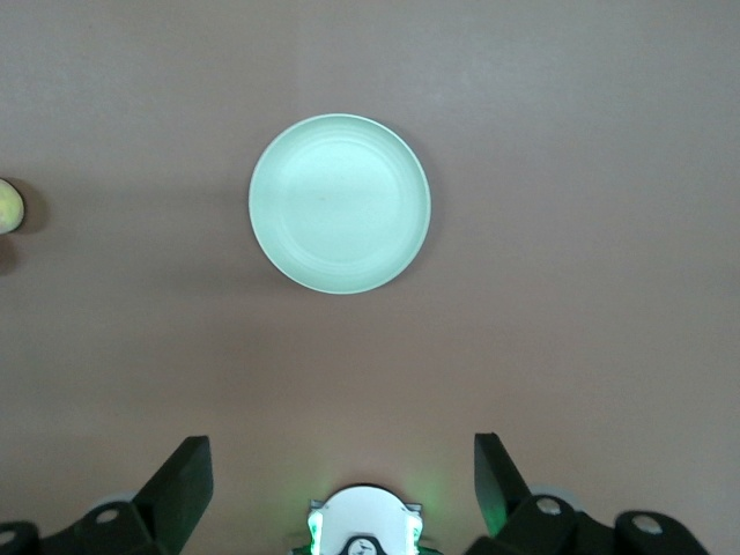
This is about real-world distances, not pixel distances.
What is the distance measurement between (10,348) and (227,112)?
48.0cm

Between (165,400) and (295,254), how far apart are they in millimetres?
317

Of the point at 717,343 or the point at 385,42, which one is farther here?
the point at 717,343

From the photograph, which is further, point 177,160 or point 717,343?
point 717,343

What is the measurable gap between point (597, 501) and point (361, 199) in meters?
0.62

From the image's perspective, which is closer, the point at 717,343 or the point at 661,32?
the point at 661,32

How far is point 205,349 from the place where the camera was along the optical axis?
0.65 meters

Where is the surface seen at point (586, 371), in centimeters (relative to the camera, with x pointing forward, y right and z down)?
(65.0, 31.3, 13.5)

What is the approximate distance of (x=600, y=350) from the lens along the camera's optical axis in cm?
63.9

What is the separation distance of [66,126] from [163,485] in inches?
23.55

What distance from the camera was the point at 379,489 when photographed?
721 millimetres

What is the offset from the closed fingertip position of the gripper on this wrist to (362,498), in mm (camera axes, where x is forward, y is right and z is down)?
(543, -6, 289)

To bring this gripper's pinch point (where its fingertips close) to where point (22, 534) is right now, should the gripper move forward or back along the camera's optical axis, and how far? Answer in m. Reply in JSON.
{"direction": "back", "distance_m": 0.068}

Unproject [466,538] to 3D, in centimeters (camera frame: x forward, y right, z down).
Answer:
(75.6, 16.0, 44.1)

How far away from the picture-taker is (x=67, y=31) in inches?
20.47

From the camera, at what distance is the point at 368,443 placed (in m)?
0.70

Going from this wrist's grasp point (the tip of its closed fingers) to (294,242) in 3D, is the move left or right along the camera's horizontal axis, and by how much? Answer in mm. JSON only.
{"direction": "left", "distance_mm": 92}

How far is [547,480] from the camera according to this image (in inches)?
28.05

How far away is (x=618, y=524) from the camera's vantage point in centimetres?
9.8

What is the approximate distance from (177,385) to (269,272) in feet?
0.77

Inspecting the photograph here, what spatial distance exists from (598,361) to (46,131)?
80.1 cm

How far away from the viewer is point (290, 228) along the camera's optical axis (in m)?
0.58

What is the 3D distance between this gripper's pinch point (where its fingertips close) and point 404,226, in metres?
0.43

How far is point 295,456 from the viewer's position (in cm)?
70.6

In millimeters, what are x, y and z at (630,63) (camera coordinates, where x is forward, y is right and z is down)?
(520, 303, -254)
